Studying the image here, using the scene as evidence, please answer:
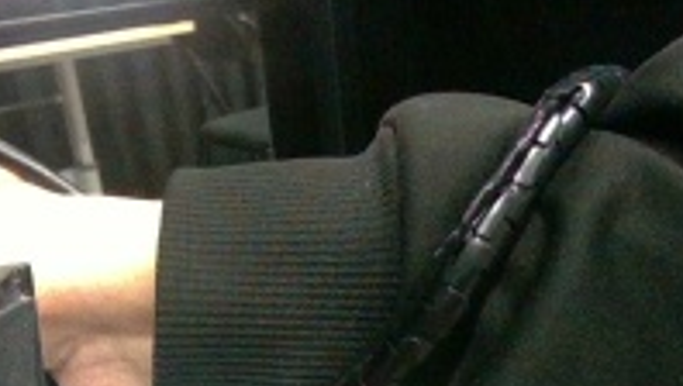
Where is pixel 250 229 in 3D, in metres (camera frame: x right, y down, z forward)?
(-0.021, 0.008, 0.169)

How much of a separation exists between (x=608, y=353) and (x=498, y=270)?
0.028m

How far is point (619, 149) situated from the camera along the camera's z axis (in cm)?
16.1

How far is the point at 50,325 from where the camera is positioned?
0.577 ft

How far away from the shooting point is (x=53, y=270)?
175 millimetres

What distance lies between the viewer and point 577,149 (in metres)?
0.166

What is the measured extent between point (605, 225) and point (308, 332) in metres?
0.066

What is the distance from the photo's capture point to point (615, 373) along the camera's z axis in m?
0.154

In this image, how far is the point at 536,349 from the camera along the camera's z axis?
157 millimetres

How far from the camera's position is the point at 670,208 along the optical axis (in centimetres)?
15.1

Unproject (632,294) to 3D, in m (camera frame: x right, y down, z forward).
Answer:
(0.060, 0.021, 0.153)

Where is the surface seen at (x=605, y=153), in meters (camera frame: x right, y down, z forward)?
(0.056, -0.008, 0.162)

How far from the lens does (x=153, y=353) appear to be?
0.551ft

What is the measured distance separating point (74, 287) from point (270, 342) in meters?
0.050

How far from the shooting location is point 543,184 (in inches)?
6.43

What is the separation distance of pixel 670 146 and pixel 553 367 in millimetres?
54
